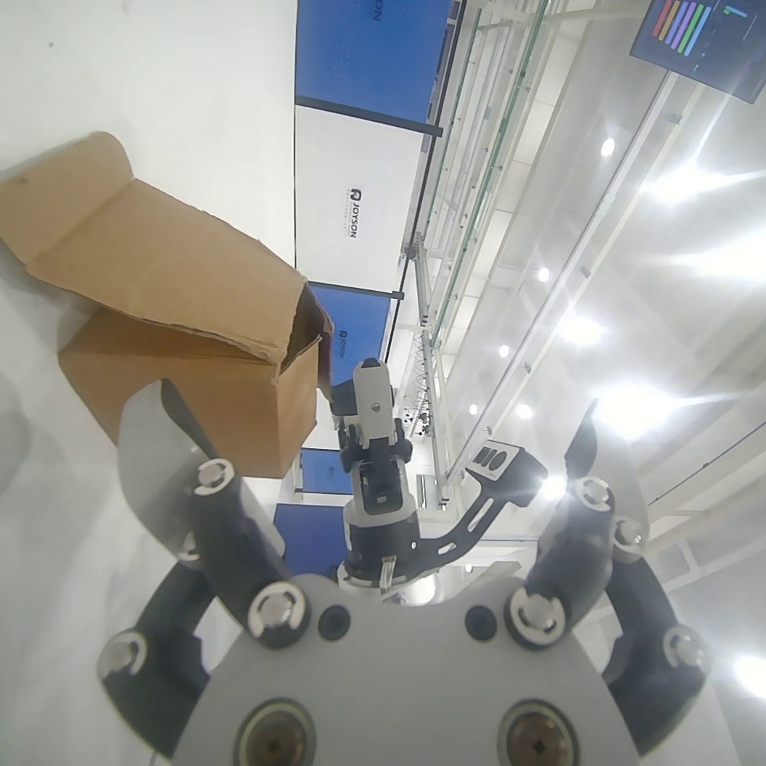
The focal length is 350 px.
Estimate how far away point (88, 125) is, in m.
0.116
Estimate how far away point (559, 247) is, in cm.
510.1
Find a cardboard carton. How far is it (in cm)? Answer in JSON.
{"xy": [202, 307], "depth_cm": 12.3}
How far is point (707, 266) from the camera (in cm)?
374.8
